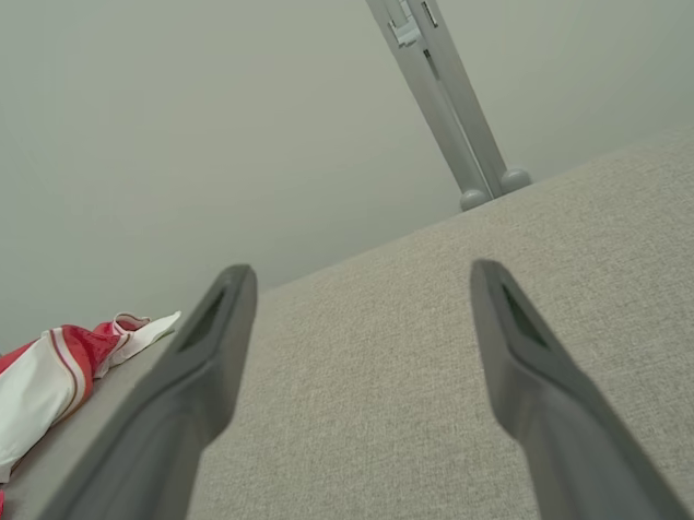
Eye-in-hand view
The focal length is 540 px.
which is nearer, pixel (300, 320) or pixel (100, 44)
Answer:
Pixel (300, 320).
Report the depth value at pixel (106, 250). In cm, please.
Answer:
92.2 centimetres.
Compute the norm of the vector from pixel (129, 241) to pixel (300, 320). In cm, please.
Answer:
56.5 centimetres.
Which is nearer in depth, pixel (648, 392) or pixel (57, 272)?
Answer:
Pixel (648, 392).
what is distance of pixel (83, 397) to the camera
In cm, please.
Answer:
54.7 centimetres.
Work out how far pixel (129, 241) is from the camera's viewpoint. In cm, please.
Answer:
90.7 centimetres.
